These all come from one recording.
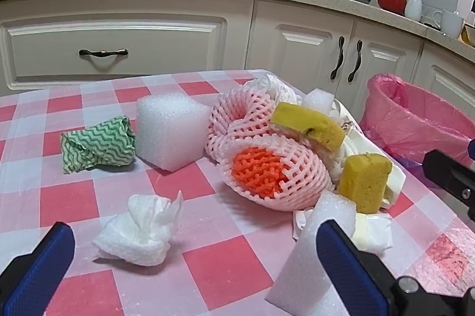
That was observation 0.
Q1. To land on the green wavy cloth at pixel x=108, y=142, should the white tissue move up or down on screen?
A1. up

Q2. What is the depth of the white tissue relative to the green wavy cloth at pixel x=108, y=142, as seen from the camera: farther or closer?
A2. closer

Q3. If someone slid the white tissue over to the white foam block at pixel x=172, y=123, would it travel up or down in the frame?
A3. up

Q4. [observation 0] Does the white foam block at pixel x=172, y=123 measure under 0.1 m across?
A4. yes

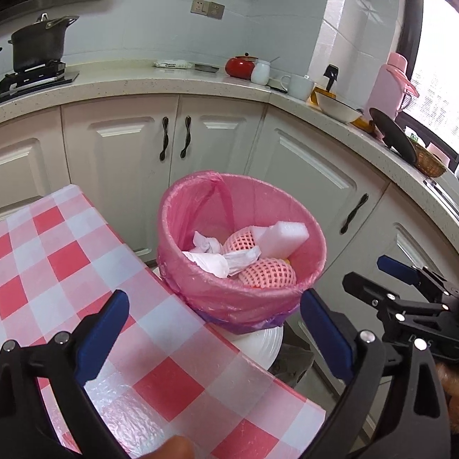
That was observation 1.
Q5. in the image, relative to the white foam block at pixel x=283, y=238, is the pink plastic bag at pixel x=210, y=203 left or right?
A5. left

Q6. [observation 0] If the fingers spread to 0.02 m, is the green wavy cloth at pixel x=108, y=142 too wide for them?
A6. yes

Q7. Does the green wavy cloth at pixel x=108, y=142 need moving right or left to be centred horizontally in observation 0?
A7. right

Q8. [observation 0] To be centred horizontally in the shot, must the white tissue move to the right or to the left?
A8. right

